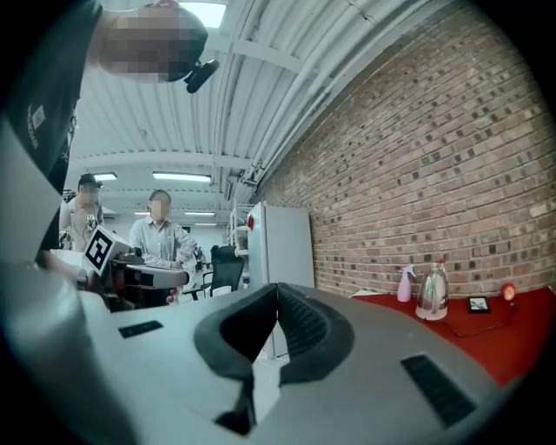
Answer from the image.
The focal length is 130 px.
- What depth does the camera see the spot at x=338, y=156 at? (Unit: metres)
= 1.06
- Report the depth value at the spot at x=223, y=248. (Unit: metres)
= 1.55
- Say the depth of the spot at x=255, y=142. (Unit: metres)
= 2.07
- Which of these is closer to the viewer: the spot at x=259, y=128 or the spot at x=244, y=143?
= spot at x=259, y=128
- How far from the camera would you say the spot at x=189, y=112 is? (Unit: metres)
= 1.27
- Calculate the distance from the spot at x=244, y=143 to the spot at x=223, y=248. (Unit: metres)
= 1.78
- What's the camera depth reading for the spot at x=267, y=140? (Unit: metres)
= 1.57
